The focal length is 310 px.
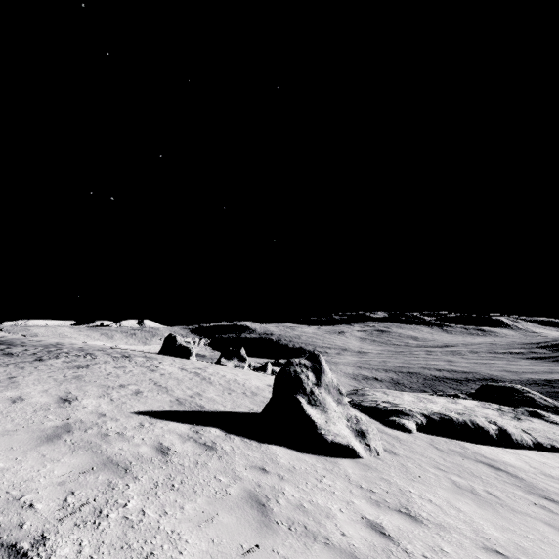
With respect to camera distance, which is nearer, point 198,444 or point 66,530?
point 66,530

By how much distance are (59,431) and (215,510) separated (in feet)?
12.4

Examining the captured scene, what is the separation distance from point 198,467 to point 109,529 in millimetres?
2226

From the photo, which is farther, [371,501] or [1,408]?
[1,408]

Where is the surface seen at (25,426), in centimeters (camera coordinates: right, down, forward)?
(-500, 293, 592)

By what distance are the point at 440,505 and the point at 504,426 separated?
12129 mm

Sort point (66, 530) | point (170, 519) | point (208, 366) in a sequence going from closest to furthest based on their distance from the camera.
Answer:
point (66, 530), point (170, 519), point (208, 366)

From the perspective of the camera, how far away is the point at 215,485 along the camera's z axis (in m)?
5.20

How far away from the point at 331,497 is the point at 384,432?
7449 mm

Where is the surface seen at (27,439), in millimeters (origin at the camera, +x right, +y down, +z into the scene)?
(-4540, 2915, 5415)

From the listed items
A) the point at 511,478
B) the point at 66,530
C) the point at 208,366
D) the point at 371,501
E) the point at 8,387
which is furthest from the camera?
the point at 208,366

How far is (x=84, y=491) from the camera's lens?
4240mm

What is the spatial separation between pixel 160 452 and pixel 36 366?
9.12m

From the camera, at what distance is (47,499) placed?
3.88 m

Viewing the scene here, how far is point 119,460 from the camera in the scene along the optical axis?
209 inches

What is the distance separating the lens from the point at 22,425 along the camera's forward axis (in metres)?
5.94

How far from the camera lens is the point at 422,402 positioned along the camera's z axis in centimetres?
2210

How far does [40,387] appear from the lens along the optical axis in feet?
28.6

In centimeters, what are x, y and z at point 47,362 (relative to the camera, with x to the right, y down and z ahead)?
(-1002, 365, 1314)

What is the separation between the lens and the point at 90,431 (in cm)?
630

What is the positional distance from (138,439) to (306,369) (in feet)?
19.4

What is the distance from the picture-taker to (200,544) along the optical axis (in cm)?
369
